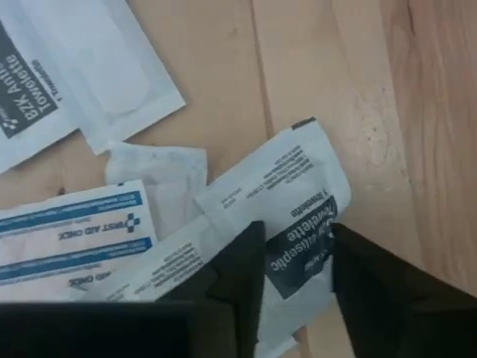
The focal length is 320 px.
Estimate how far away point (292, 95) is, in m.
0.111
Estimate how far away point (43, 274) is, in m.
0.105
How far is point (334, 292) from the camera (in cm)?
9.7
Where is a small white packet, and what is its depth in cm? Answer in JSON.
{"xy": [94, 41], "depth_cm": 11.2}
